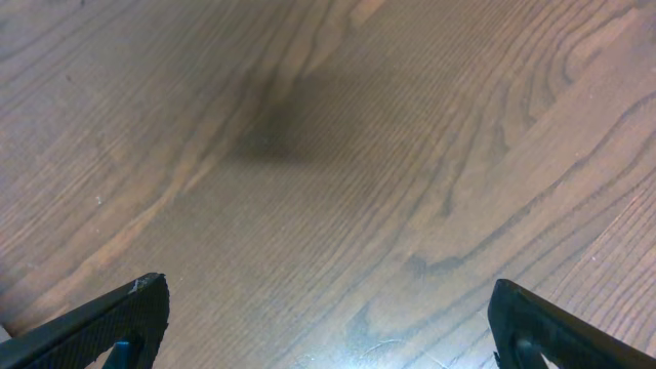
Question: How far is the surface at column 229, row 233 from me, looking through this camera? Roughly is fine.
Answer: approximately 29 centimeters

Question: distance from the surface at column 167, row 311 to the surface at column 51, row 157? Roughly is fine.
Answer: approximately 32 centimeters

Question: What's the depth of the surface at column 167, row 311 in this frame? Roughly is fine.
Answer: approximately 10 centimeters

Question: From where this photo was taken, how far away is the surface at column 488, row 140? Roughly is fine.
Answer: approximately 29 centimeters

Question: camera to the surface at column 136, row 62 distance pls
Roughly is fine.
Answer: approximately 33 centimeters

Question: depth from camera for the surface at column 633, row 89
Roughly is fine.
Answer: approximately 29 centimeters

